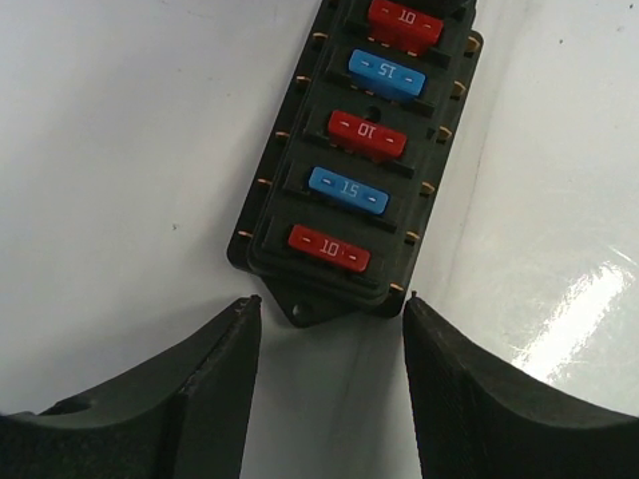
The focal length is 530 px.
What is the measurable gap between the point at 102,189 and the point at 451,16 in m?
0.111

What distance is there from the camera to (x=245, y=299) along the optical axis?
0.148 m

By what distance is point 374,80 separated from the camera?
0.449 feet

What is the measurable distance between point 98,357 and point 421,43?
12.5cm

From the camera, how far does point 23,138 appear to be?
157mm

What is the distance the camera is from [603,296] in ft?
0.527

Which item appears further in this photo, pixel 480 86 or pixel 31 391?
pixel 480 86

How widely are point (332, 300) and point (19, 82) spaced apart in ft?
0.378

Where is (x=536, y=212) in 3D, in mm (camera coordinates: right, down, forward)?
(69, -9, 163)

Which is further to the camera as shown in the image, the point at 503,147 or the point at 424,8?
the point at 503,147

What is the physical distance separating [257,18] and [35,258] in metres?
0.099

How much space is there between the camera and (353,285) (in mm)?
133

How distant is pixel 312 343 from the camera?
0.153 metres

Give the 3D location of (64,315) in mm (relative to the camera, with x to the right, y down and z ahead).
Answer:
(-73, 22, 150)

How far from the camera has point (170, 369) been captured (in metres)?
0.092

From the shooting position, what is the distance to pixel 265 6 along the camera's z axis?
16.7cm

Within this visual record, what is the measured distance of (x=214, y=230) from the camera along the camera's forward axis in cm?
15.6

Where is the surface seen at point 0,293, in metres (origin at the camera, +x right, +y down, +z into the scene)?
(-0.091, 0.015, 0.150)

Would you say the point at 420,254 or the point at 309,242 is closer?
the point at 309,242

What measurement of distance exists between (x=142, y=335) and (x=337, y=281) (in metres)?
0.060

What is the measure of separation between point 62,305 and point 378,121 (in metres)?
0.104
